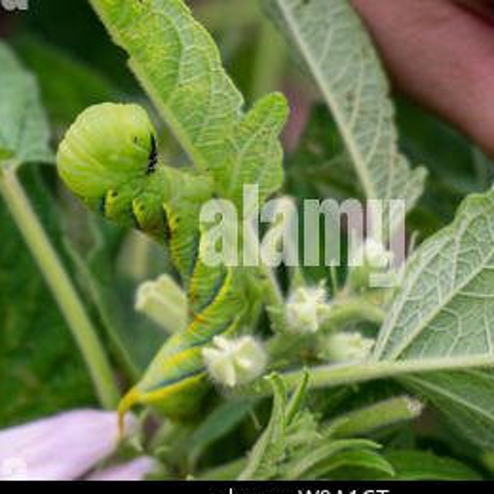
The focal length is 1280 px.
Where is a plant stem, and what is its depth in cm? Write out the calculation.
Location: (59, 285)
Edges: (4, 171), (116, 405)
Span in the image = sqrt((116 - 4)^2 + (405 - 171)^2) = 259 px
Physical span: about 4.2 cm
Depth = focal length * physical span / span in the image = 1280 * 4.2 / 259 = 20.8 cm
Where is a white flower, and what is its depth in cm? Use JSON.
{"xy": [38, 445], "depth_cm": 19.1}
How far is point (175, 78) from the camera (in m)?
0.17
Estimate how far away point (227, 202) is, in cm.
17.9
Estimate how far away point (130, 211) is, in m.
0.17
